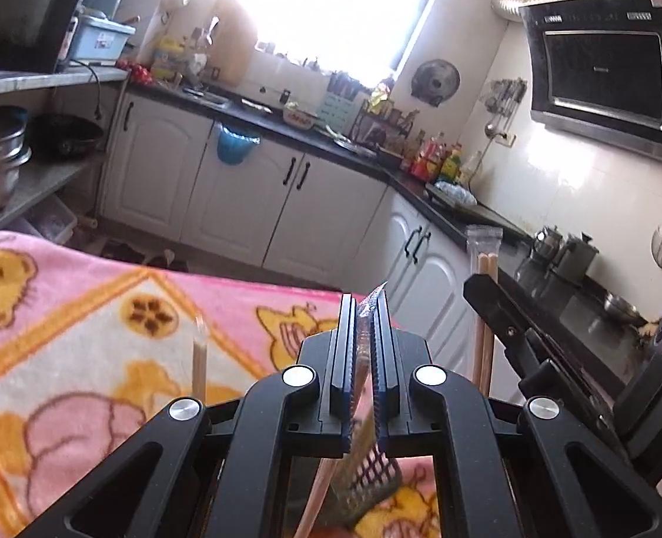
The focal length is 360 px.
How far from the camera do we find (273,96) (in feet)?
5.978

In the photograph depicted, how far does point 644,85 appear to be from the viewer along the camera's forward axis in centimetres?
75.8

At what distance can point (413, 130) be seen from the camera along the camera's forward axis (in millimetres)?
1956

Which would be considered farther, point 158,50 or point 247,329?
point 158,50

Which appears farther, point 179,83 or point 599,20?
point 179,83

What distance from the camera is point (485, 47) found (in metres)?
1.830

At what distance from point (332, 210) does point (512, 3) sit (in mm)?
1665

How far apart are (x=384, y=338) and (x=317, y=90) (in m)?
2.019

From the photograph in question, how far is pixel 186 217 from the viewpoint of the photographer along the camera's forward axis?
1517mm

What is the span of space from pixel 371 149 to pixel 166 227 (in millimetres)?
1122

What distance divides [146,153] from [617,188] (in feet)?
6.219

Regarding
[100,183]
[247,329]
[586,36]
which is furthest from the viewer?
[100,183]

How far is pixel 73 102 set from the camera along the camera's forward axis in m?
1.156

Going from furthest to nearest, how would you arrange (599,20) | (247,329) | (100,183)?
(100,183), (599,20), (247,329)

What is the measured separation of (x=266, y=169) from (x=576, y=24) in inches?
56.28

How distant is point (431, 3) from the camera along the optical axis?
1680 mm

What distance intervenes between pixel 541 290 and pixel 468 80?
159.4 centimetres

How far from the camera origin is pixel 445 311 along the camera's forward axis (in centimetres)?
104.9

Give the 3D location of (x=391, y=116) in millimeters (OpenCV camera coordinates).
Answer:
(336, -858, 1899)

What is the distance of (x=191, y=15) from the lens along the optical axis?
1.482 m

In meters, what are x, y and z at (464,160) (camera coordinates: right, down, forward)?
(0.778, -0.623, 1.943)

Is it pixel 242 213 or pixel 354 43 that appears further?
pixel 354 43

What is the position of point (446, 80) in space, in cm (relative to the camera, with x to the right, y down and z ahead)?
(68.5, -111.6, 187.6)
